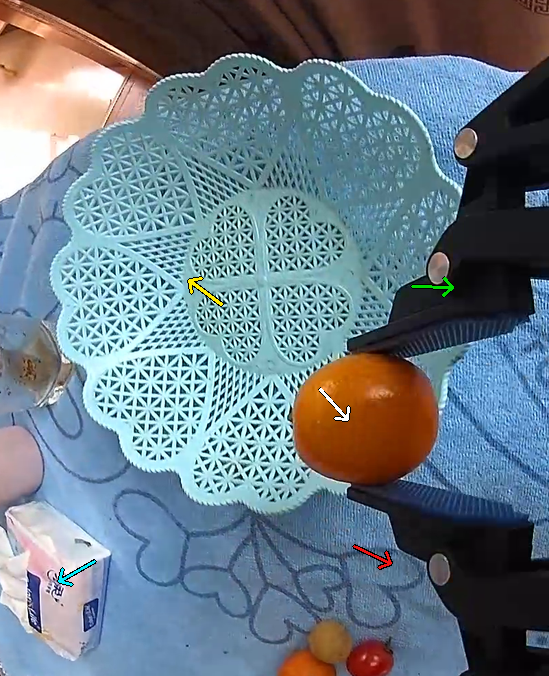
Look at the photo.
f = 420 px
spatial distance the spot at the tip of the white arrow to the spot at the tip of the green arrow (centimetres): 4.3
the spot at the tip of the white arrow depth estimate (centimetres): 10.3
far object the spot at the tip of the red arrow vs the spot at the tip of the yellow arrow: spot at the tip of the yellow arrow
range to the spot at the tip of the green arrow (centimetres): 7.8
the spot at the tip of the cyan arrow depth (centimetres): 24.5
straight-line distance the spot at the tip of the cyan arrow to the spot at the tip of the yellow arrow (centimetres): 23.7
